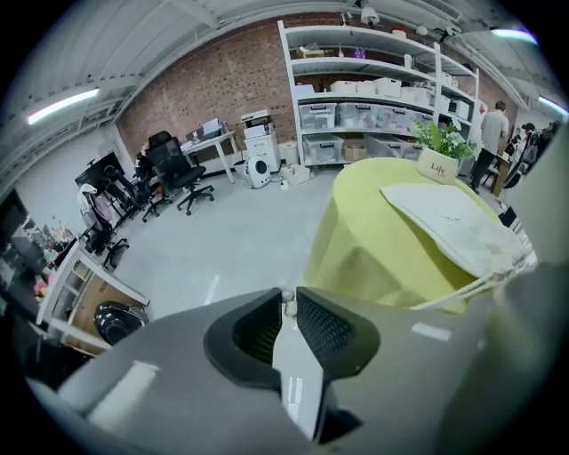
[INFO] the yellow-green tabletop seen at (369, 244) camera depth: 17 cm.
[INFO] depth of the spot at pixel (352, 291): 21 cm.
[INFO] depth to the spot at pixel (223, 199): 171 cm.
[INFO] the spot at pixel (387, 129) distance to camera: 121 cm.
